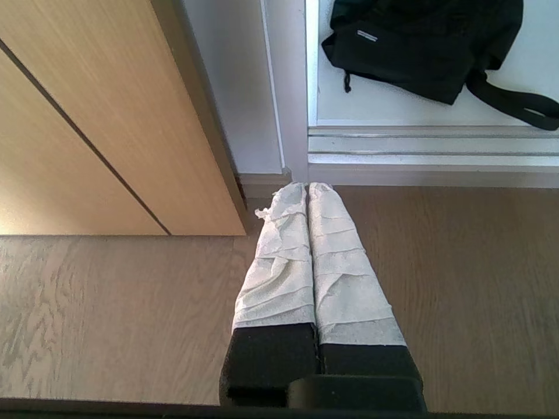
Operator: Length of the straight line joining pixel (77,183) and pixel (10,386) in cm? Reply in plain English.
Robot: The distance of pixel (77,183) from pixel (10,386) is about 43.5cm.
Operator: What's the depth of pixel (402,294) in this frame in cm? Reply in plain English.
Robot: The estimated depth of pixel (402,294) from the camera is 70.0cm.
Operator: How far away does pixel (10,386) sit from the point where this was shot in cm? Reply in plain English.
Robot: In camera coordinates, pixel (10,386) has a depth of 68.7cm.
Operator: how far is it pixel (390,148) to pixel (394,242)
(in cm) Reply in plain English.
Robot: Measured point to point, pixel (390,148) and pixel (394,242) are 18.8cm apart.
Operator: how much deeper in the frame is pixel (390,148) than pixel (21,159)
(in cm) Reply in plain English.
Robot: The camera's distance to pixel (390,148) is greater than its distance to pixel (21,159) by 23.9cm.
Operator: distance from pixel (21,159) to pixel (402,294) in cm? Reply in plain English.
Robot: Pixel (21,159) and pixel (402,294) are 65.6cm apart.
